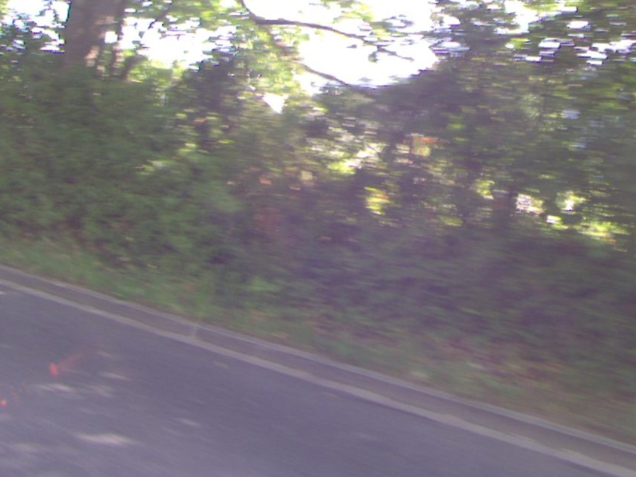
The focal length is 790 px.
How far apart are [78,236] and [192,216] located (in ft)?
5.73

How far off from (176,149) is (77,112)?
162 centimetres

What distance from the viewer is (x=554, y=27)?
607 centimetres

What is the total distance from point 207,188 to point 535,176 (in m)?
3.18

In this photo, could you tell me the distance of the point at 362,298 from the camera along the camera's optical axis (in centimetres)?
688

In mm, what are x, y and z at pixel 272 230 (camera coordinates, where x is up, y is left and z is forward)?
(81, 419, 7498)

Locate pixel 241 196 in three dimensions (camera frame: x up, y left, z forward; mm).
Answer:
(406, 746, 7893)

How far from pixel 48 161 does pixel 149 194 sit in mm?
1729

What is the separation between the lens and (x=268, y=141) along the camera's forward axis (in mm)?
7809

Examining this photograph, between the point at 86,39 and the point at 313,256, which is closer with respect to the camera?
the point at 313,256

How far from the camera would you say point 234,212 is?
7568 mm

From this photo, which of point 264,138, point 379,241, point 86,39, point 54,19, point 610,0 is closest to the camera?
point 610,0

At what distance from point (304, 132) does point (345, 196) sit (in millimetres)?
724

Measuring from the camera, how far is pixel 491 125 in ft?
20.4

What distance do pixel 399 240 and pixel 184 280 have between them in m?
2.13

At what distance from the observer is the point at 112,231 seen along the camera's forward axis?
331 inches

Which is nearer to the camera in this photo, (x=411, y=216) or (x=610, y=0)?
(x=610, y=0)

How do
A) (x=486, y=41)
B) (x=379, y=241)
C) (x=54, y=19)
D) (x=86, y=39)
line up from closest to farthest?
(x=486, y=41) < (x=379, y=241) < (x=86, y=39) < (x=54, y=19)

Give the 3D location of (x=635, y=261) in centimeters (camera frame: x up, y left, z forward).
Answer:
(-16, -223, 542)

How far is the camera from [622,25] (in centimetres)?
562

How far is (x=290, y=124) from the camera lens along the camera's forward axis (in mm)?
7085

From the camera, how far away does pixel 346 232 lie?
7.82 m

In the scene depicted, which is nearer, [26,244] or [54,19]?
[26,244]
